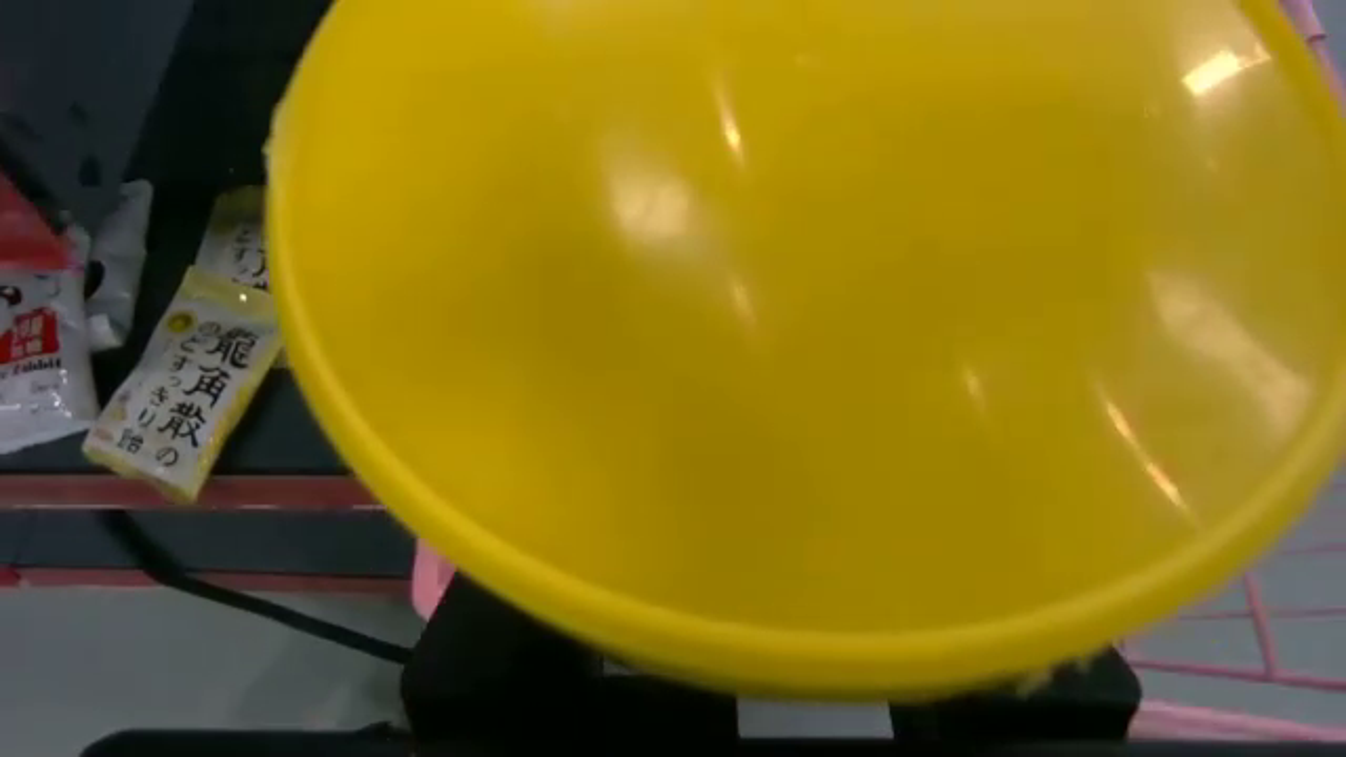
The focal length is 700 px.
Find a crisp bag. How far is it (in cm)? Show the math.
Location: (171, 417)
Endpoints: (137, 475), (243, 286)
Size in the image = √((243 - 137)² + (475 - 286)²) = 217 px
Physical size ≈ 18.3 cm
Depth = focal length · physical size / size in the image = 700 · 18.3 / 217 = 59.0 cm
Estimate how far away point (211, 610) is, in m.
1.045
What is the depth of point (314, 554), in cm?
96.6
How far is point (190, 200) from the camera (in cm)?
70.0
